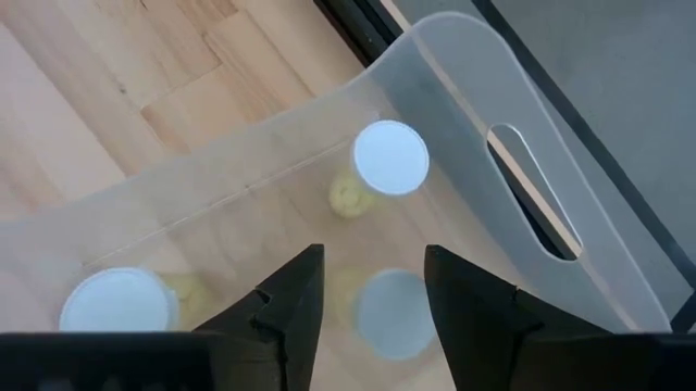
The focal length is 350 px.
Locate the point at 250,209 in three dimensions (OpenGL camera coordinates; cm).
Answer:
(-4.6, -0.5, -16.8)

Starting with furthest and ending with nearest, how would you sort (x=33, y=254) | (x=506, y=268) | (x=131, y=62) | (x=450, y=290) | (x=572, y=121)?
(x=572, y=121) → (x=506, y=268) → (x=131, y=62) → (x=33, y=254) → (x=450, y=290)

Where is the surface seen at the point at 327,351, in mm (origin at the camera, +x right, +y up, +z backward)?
(-8, -72, -165)

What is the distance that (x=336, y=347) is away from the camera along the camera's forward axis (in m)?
0.166

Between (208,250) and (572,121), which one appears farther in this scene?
(572,121)

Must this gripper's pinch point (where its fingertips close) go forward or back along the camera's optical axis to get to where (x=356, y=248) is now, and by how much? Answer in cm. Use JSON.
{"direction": "forward", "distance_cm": 6.7}

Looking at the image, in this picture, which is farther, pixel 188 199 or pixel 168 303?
pixel 188 199

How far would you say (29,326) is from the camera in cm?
14.3

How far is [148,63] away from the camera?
17.0 cm

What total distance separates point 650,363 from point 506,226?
0.537 ft

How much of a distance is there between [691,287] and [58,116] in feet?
6.177

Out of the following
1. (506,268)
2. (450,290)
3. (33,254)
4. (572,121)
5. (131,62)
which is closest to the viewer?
(450,290)

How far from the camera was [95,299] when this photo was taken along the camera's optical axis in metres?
0.093

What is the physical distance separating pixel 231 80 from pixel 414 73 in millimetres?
94

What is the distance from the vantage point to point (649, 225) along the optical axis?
4.288 feet

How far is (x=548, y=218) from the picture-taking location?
0.584ft

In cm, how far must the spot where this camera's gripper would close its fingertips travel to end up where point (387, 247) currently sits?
7.1

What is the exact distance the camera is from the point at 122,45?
0.552ft

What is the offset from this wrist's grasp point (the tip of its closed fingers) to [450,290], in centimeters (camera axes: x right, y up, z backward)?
(1.5, -0.4, 2.3)

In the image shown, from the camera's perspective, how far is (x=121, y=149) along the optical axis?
0.527 feet

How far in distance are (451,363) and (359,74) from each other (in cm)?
15.2

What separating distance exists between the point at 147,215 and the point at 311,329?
11.4 cm

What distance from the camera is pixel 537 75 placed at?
4.338 feet

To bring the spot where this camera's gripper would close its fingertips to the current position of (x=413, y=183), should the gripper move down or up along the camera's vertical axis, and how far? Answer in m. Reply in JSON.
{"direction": "up", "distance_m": 0.023}

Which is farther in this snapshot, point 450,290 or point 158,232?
point 158,232

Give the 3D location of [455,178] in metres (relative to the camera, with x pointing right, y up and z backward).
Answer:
(0.060, 0.010, -0.192)

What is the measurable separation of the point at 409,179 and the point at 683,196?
1.826 meters
